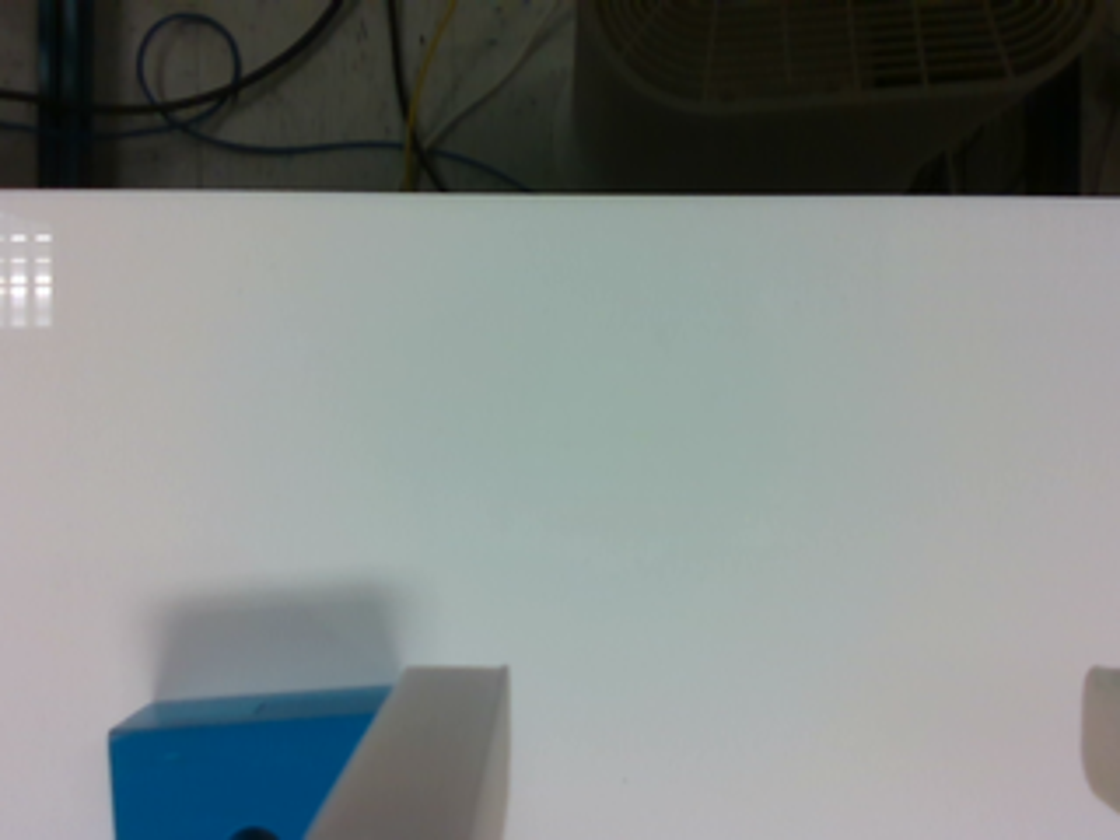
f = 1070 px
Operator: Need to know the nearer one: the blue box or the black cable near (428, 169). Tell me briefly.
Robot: The blue box.
